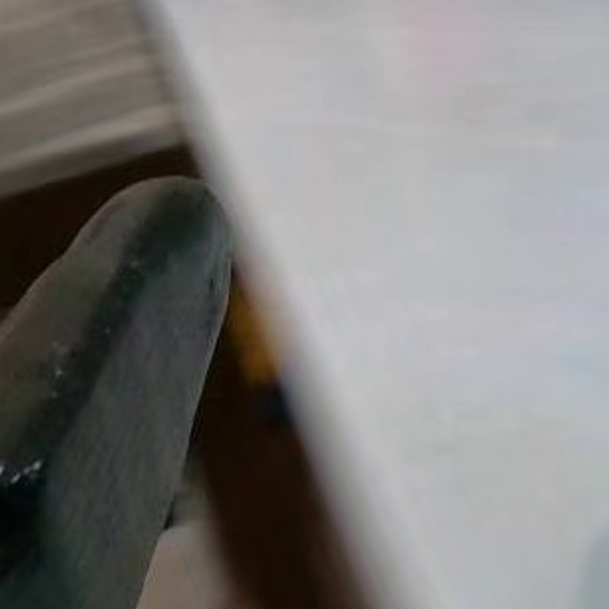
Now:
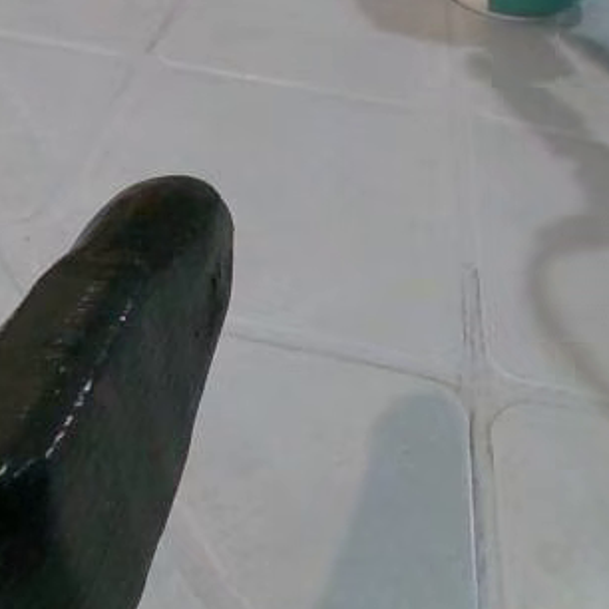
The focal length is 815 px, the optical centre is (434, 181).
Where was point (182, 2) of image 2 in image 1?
[494, 90]
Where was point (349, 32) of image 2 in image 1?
out of view
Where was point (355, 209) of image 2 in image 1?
out of view
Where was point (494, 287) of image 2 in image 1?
out of view
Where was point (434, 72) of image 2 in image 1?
out of view
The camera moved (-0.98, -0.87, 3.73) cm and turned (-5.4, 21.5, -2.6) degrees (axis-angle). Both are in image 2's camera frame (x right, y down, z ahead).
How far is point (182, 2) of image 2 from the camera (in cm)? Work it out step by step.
Same point in image 1: (494, 90)
Lens distortion: small
With the camera's turn undone = (494, 90) rotated by (5.4, -21.5, 2.6) degrees = (185, 0)
Shift in x = 185 - 182 = 3 px, too small to triangulate
Depth ≈ 31.5 cm
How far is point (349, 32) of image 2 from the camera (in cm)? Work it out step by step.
Same point in image 1: out of view, so can't triangulate
Depth ≈ 30.9 cm
